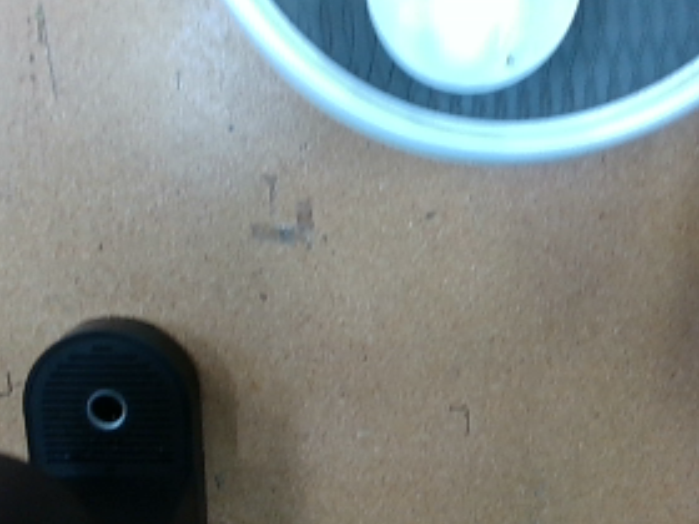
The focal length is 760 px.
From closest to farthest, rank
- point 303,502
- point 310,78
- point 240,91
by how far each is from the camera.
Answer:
1. point 310,78
2. point 240,91
3. point 303,502

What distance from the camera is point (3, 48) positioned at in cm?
52.5

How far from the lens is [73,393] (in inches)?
21.59

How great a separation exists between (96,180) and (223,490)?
25.1 cm

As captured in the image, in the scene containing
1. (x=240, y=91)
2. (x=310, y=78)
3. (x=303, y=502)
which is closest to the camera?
(x=310, y=78)

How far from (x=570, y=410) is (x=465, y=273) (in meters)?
0.13

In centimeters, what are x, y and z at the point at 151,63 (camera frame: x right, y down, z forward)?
(-13.4, -13.4, 52.1)

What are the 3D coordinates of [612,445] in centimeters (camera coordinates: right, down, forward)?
(19.7, 13.7, 57.0)

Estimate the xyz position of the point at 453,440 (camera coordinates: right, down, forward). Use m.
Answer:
(0.078, 0.134, 0.575)

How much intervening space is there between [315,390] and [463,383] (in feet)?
0.36

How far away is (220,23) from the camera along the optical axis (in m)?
0.51

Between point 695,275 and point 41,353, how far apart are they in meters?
0.48

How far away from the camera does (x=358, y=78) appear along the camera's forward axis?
34.1cm

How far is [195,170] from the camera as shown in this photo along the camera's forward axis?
21.15 inches

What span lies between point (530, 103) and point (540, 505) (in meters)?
0.36

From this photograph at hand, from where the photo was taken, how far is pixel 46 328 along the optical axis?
571mm

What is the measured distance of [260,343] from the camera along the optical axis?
0.56 meters

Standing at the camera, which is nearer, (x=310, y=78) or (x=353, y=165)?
(x=310, y=78)

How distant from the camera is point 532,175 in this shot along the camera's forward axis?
527 mm

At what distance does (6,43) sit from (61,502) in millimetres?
318

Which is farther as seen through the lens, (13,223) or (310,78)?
(13,223)

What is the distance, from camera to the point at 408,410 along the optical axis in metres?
0.57

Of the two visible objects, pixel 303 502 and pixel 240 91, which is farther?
pixel 303 502
